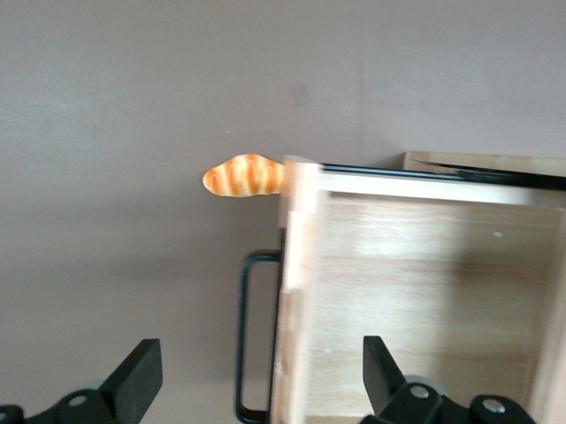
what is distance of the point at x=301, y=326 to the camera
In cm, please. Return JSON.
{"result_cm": 25.2}
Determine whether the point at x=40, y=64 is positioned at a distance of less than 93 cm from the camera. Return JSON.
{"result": true}
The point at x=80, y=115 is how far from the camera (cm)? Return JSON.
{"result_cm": 49.3}
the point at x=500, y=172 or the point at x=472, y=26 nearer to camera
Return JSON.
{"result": "point at x=500, y=172"}
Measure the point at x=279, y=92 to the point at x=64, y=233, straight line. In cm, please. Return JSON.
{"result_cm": 39.4}
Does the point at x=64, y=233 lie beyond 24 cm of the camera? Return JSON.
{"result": true}
